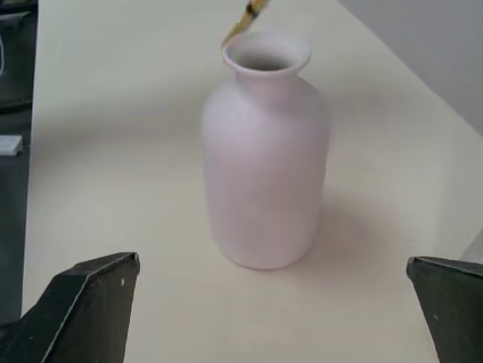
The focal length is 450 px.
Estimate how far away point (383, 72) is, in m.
0.485
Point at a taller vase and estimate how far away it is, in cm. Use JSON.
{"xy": [265, 123], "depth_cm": 23.2}
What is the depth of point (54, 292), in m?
0.072
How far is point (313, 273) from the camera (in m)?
0.308
